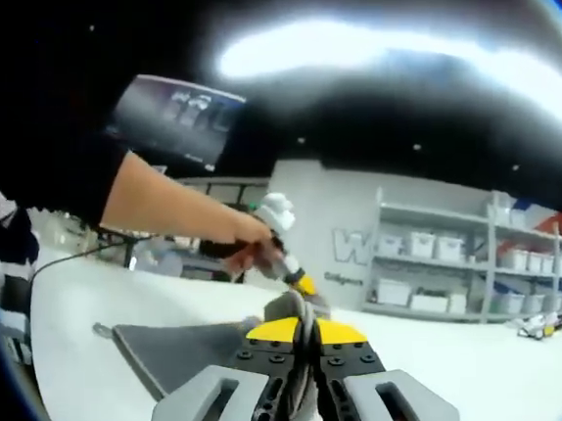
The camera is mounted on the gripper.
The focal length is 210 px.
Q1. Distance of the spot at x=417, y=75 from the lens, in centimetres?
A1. 147.0 cm.

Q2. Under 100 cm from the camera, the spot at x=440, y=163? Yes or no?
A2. No.

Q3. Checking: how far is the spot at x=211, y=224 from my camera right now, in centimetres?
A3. 28.8 cm.

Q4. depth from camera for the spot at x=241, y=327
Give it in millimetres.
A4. 385 mm.

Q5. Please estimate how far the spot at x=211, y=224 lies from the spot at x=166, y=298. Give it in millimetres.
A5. 320 mm.

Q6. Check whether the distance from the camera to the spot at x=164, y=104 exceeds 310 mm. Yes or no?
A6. Yes.

